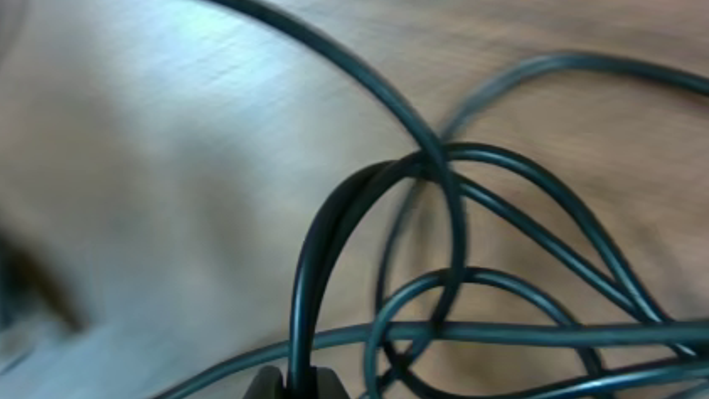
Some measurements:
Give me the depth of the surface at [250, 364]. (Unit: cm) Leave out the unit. 16.2
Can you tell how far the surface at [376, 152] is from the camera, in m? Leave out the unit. 0.153
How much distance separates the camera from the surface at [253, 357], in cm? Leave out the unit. 16.2
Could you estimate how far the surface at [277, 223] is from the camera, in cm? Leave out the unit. 16.0
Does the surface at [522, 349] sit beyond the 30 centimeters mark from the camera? no
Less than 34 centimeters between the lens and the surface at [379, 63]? yes
